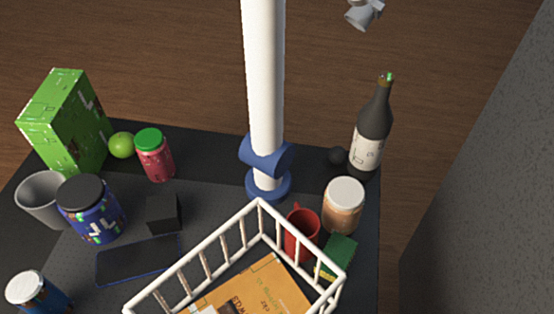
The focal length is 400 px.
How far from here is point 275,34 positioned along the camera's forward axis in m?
0.575

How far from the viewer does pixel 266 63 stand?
611 mm

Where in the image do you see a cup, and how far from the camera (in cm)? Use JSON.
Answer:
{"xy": [41, 195], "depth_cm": 87.3}

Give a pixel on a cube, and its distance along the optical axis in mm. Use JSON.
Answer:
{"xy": [163, 213], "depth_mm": 837}

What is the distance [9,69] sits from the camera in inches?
83.93

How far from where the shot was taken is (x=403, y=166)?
1.737 m

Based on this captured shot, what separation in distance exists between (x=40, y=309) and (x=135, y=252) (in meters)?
0.181

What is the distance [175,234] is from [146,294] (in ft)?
0.736

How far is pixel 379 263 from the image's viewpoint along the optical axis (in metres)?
1.471

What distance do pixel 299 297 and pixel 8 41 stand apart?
2302 millimetres

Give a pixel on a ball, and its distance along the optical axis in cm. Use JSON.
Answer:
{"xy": [338, 155], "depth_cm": 94.6}

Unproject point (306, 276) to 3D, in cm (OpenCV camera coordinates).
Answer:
(6.2, 23.7, 79.9)

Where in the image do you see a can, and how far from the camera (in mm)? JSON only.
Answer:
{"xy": [39, 298], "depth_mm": 685}

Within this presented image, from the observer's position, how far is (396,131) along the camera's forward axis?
1.863 metres

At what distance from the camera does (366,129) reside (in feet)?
2.673

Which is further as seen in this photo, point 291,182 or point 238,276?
point 291,182

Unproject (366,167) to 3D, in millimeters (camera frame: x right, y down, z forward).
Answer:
(211, 24, 909)

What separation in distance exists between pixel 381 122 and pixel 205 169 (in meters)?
0.437

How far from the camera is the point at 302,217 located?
81.3 cm
